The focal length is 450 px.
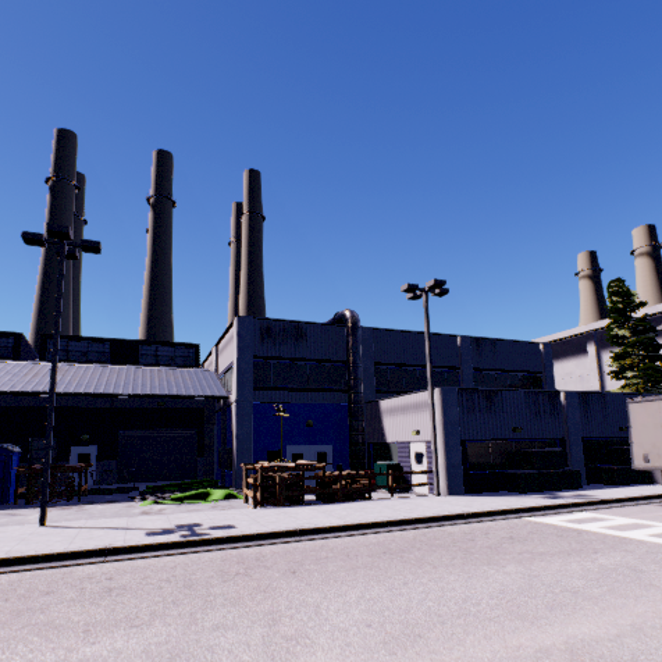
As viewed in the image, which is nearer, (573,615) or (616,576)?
(573,615)

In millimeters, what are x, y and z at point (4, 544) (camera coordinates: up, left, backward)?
(-5681, 8616, -11082)

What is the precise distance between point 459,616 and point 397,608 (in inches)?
38.9

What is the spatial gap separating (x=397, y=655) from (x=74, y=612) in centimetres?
539

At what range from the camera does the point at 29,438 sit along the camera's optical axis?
26.7 metres

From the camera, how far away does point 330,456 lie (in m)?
26.5

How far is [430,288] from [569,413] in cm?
1045

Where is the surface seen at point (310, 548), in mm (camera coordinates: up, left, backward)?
(-5736, 533, -11084)

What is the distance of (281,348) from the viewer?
88.3 feet

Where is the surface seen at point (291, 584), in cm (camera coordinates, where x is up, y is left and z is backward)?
(-495, 77, -814)

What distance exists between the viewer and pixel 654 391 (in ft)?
100

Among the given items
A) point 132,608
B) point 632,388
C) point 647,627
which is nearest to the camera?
point 647,627

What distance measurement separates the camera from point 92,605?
719 cm

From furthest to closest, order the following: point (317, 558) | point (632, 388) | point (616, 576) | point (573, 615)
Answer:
1. point (632, 388)
2. point (317, 558)
3. point (616, 576)
4. point (573, 615)

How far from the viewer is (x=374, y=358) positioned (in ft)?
96.1

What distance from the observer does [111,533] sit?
485 inches

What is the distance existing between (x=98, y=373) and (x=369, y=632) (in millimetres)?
26228

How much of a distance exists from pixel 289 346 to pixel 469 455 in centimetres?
1211

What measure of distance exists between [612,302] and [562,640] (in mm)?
34353

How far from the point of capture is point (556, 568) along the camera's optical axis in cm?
894

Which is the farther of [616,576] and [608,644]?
[616,576]

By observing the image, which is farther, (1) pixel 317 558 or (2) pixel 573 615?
(1) pixel 317 558

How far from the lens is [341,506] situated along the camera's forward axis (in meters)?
16.8
